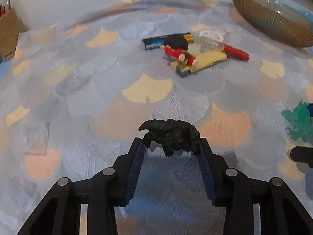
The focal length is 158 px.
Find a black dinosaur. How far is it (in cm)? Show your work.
Position in the image: (170, 133)
Endpoints: (143, 138), (199, 136)
Size in the image = √((199 − 143)² + (138 − 136)²) = 56 px
Actual size ≈ 4.1 cm
Depth = focal length × actual size / size in the image = 158 × 4.1 / 56 = 11.6 cm
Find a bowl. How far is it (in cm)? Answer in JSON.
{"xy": [275, 20], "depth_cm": 20.3}
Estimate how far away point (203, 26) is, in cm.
28.0
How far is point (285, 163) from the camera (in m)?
0.114
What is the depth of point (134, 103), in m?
0.159
